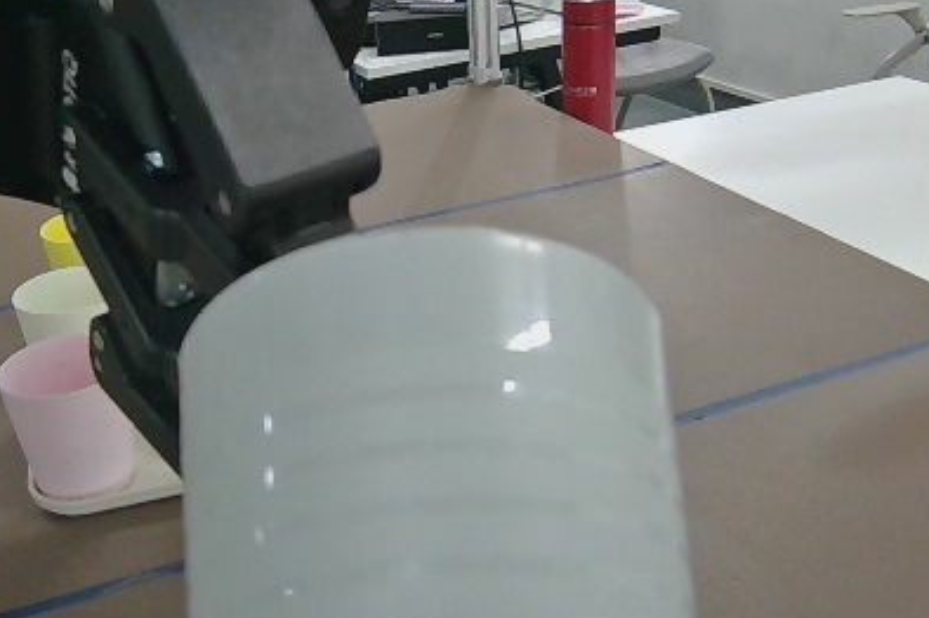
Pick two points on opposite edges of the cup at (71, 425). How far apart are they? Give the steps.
Real size ≈ 10.1 cm
Edge pixels: (39, 340), (97, 495)
Size in pixels = √((97 - 39)² + (495 - 340)²) = 165 px
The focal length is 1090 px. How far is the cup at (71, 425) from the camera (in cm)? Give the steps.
Distance from the camera = focal length · real size / size in pixels = 1090 · 10.1 / 165 = 66.7 cm
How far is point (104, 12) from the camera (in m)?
0.23
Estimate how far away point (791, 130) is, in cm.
148.7
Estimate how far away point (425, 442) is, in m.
0.14
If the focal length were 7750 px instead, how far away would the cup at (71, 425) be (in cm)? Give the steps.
Distance from the camera = focal length · real size / size in pixels = 7750 · 10.1 / 165 = 474.4 cm
